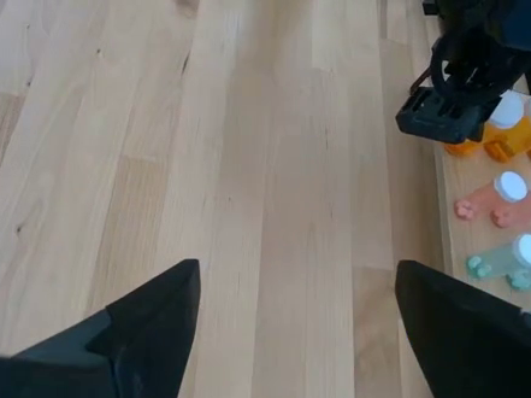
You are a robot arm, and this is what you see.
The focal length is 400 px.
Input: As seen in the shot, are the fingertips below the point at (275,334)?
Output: no
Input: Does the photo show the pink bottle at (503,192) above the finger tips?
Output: yes
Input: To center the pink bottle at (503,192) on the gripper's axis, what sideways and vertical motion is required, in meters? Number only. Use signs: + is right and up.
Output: 0.197, -0.042
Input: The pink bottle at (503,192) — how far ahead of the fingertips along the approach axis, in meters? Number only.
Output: 0.224
